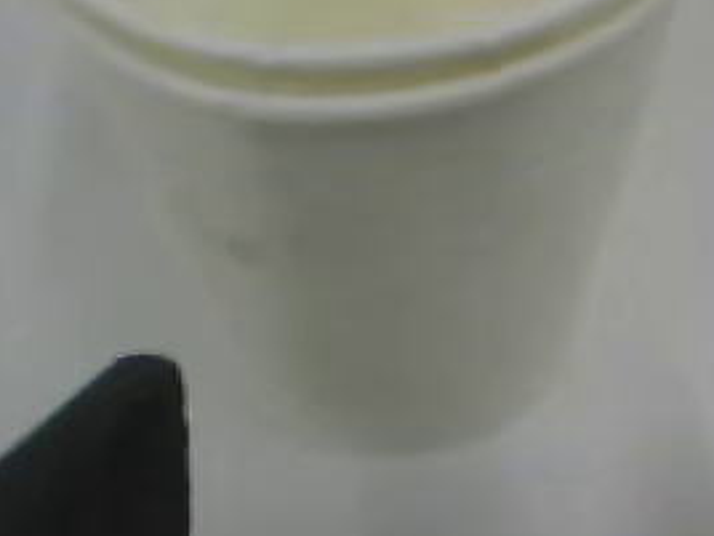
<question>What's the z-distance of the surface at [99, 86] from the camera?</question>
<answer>approx. 208 mm</answer>
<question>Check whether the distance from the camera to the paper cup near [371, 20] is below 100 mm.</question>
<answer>nope</answer>
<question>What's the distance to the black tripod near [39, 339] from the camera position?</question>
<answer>The camera can't see the black tripod from here.</answer>
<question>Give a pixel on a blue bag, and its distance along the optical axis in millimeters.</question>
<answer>This photo doesn't show any blue bag.</answer>
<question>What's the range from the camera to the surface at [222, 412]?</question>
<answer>approx. 174 mm</answer>
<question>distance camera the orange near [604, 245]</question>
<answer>I don't see any orange in this image.</answer>
